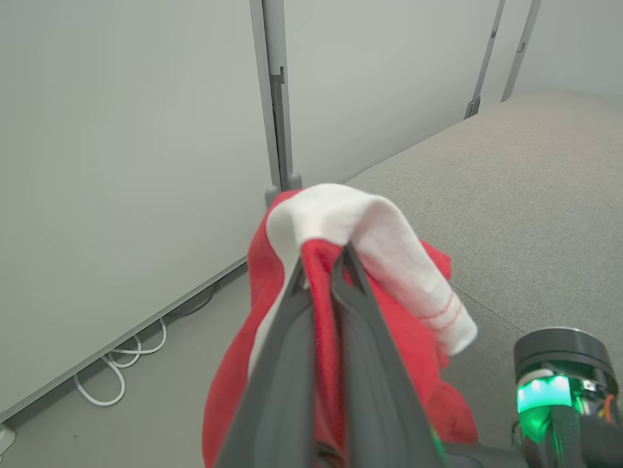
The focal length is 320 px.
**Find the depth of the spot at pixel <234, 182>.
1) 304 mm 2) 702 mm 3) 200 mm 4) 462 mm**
2)

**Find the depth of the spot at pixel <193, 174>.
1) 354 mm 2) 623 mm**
2)

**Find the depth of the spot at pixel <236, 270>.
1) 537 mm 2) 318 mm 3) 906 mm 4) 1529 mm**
3)

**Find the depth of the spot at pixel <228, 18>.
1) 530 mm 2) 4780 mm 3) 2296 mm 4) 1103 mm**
1)

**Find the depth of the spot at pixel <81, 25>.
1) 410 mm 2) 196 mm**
1)

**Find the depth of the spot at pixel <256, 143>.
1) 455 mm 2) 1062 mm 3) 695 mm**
3)

